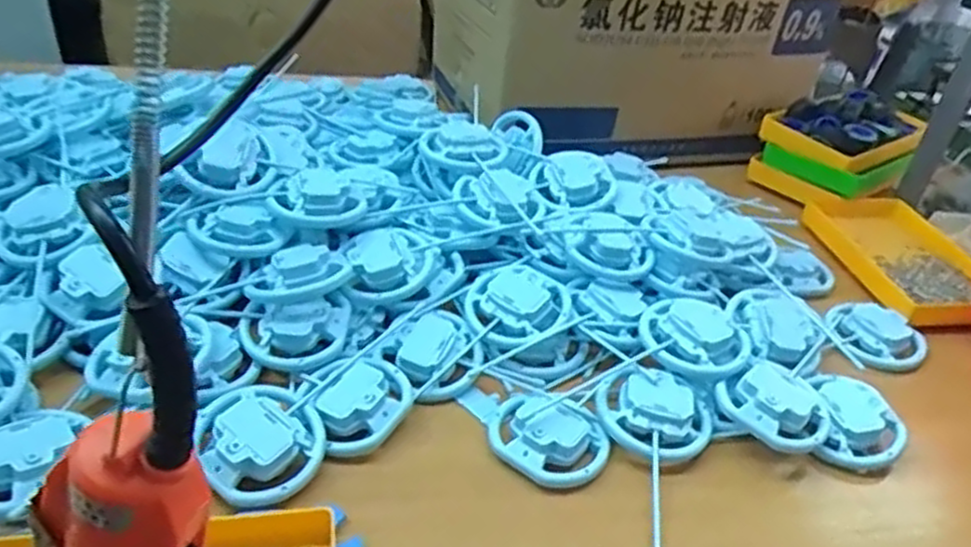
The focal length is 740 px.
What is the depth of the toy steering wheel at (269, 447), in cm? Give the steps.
Opposite edges: (195, 442), (327, 442)
True size ≈ 10.4 cm
Size in the image = 327 − 195 = 132 px
Distance = focal length × true size / size in the image = 740 × 10.4 / 132 = 58.3 cm
